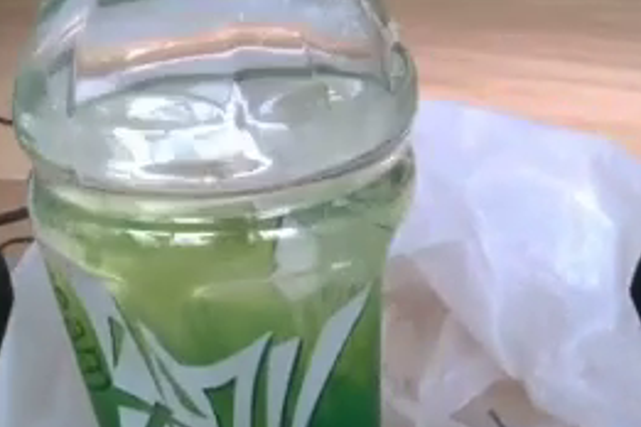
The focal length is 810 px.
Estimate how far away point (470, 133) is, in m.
0.289
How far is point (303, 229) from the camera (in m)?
0.128
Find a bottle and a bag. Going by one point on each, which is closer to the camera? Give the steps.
Bottle: pixel (224, 359), depth ≈ 14.0 cm
Bag: pixel (571, 256), depth ≈ 29.7 cm
Depths: 14.0 < 29.7
Answer: bottle
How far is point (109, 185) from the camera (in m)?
0.125
